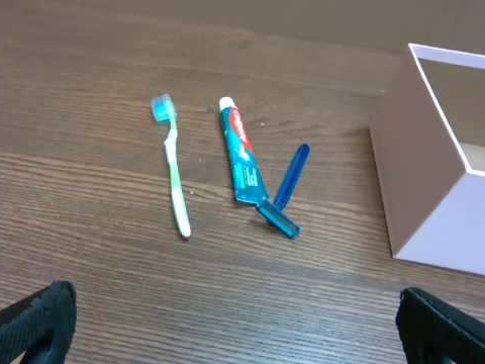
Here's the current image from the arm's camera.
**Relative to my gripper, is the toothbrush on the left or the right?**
left

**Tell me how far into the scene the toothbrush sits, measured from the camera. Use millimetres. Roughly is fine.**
368 millimeters

